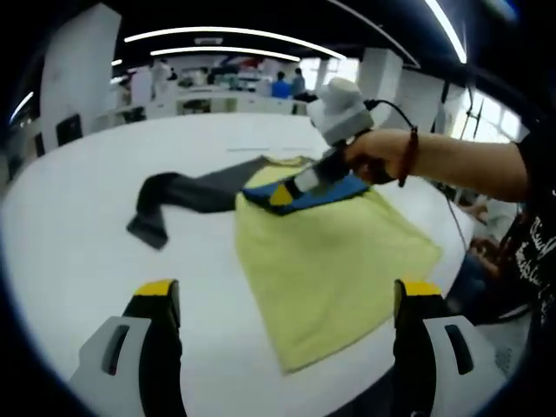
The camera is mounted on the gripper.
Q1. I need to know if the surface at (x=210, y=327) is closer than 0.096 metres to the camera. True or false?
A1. false

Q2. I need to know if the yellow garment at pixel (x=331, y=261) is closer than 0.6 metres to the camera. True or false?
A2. true

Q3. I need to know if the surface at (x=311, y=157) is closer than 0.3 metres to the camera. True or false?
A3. false

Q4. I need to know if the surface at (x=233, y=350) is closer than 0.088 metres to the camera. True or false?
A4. false

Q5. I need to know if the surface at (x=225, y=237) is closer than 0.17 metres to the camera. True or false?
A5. false

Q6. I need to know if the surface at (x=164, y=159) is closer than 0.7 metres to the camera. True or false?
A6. true

